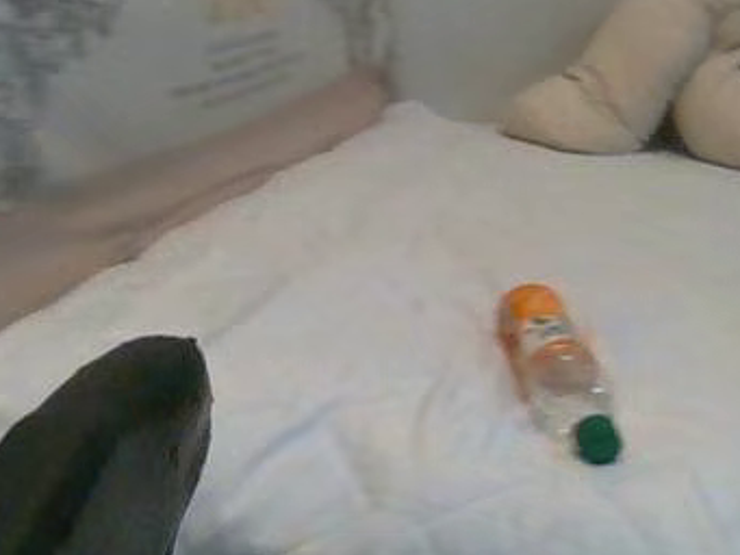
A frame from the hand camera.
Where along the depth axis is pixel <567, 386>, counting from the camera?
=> Approx. 61.6 cm.
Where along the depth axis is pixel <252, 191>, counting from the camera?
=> Approx. 103.7 cm.
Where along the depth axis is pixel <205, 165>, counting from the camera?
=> Approx. 101.3 cm.
